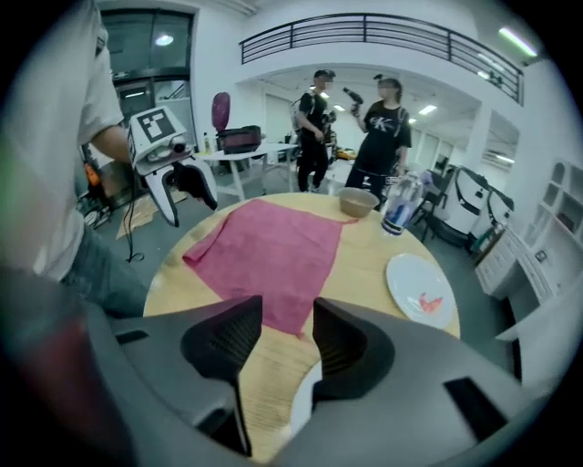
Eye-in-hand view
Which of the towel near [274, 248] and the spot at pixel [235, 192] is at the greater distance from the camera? The spot at pixel [235, 192]
